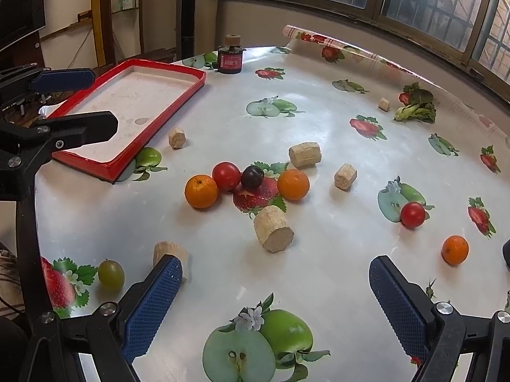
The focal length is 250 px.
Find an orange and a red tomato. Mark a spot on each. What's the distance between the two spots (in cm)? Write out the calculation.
Orange: at (200, 192), depth: about 23.8 cm
Red tomato: at (227, 174), depth: about 26.1 cm
Difference in the image plane: about 3.0 cm
Depth difference = 26.1 - 23.8 = 2.3 cm
Straight-line distance = sqrt(difference in the image plane^2 + depth difference^2) = sqrt(3.0^2 + 2.3^2) = 3.8 cm
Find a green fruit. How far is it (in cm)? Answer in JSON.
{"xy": [235, 357], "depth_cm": 16.0}
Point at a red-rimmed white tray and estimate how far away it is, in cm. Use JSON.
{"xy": [143, 91], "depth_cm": 40.1}
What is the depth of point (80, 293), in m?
0.158
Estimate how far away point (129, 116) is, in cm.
34.4
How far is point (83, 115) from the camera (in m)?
0.100
